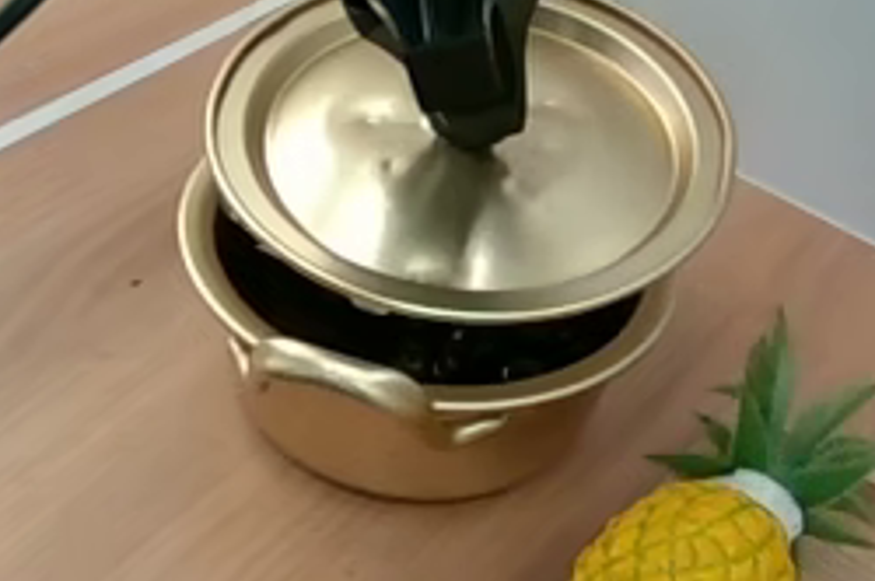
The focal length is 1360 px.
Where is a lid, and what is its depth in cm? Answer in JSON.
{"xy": [544, 225], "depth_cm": 42.0}
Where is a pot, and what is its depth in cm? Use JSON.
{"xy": [292, 376], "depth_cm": 36.8}
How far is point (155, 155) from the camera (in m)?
0.573
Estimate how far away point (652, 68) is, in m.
0.465
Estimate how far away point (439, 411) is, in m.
0.391
